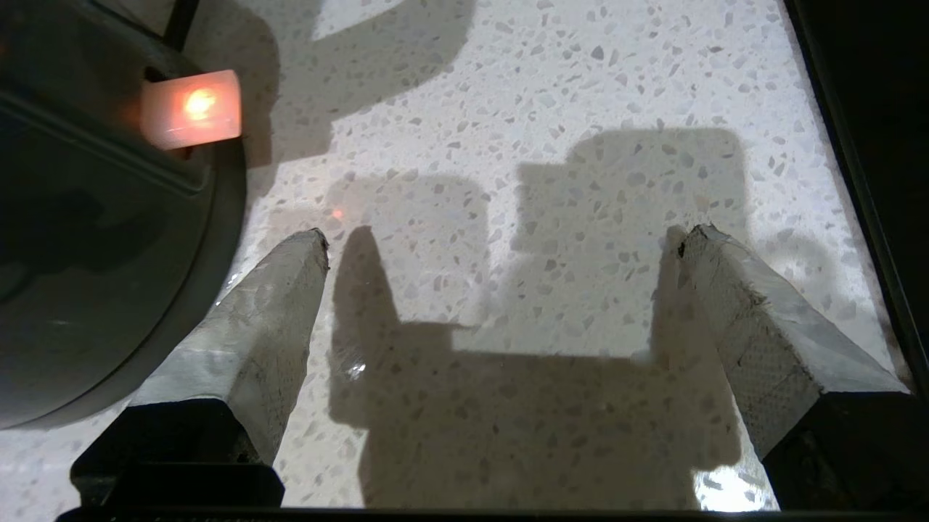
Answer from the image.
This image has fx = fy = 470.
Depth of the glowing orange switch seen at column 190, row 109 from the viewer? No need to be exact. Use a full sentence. The camera sees the glowing orange switch seen at column 190, row 109 at a depth of 12 cm.
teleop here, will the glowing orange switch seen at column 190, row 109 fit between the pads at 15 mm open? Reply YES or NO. NO
